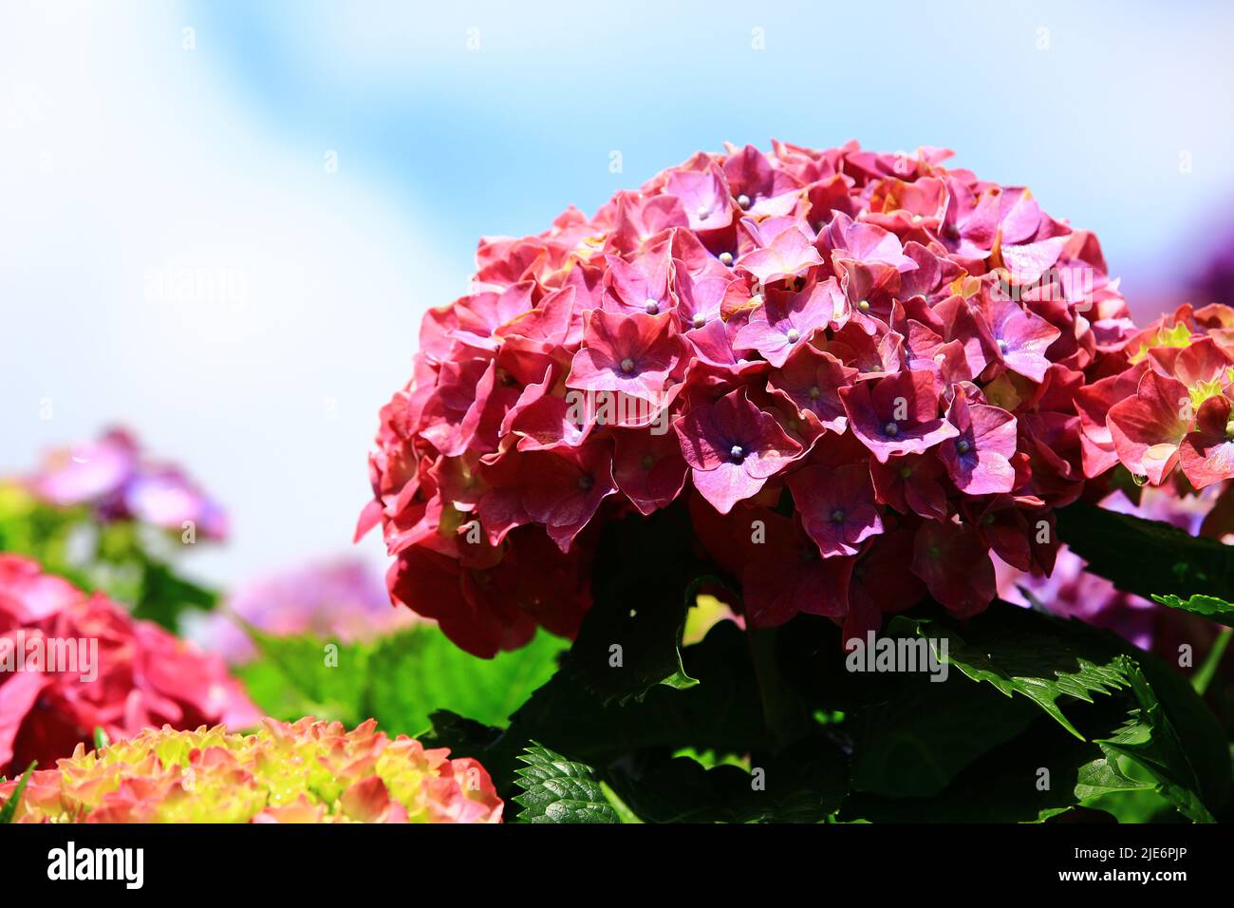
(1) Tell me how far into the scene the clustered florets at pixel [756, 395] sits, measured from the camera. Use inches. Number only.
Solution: 15.9
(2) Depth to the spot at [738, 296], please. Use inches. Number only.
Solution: 16.3
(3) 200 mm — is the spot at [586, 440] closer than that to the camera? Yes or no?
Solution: no
